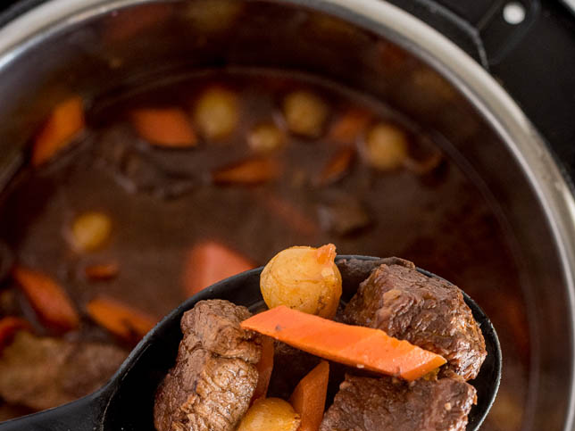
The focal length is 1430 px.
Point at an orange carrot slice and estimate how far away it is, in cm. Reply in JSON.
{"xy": [345, 343], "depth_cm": 36.9}
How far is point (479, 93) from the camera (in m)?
0.44
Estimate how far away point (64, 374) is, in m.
0.47
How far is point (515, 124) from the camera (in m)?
0.43
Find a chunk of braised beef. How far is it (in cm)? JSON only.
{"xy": [208, 382], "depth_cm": 37.6}
